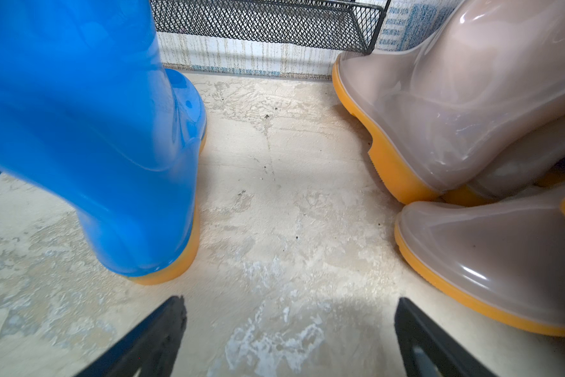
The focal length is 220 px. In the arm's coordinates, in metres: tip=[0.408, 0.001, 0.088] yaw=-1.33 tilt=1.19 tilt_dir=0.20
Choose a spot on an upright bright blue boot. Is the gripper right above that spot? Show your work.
Upright bright blue boot: pixel (93, 131)
Going straight down, the gripper lands at: (283, 336)
Offset right in the image ≈ -0.076 m
Offset up in the image ≈ 0.040 m
Image right, in the arm's axes = (cos(yaw), sin(yaw)) = (cos(-1.33), sin(-1.33)) = (0.238, -0.971)
Image up, in the arm's axes = (-sin(yaw), cos(yaw)) = (0.971, 0.238)
Move = offset right * image right + offset up * image up = -0.076 * (0.238, -0.971) + 0.040 * (0.971, 0.238) = (0.021, 0.083) m
Target = tip + move = (0.408, 0.001) + (0.021, 0.083) = (0.429, 0.084) m
Length of the move = sqrt(0.021^2 + 0.083^2) = 0.086 m
Lined up (within 0.02 m)? 0.086 >= 0.02, so no
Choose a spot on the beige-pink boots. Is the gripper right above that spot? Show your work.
Beige-pink boots: pixel (461, 115)
Going straight down, the gripper lands at: (283, 336)
Offset right in the image ≈ 0.126 m
Offset up in the image ≈ 0.118 m
Image right, in the arm's axes = (cos(yaw), sin(yaw)) = (cos(-1.33), sin(-1.33)) = (0.238, -0.971)
Image up, in the arm's axes = (-sin(yaw), cos(yaw)) = (0.971, 0.238)
Move = offset right * image right + offset up * image up = 0.126 * (0.238, -0.971) + 0.118 * (0.971, 0.238) = (0.145, -0.094) m
Target = tip + move = (0.408, 0.001) + (0.145, -0.094) = (0.553, -0.093) m
Length of the move = sqrt(0.145^2 + (-0.094)^2) = 0.173 m
Lined up (within 0.02 m)? 0.173 >= 0.02, so no
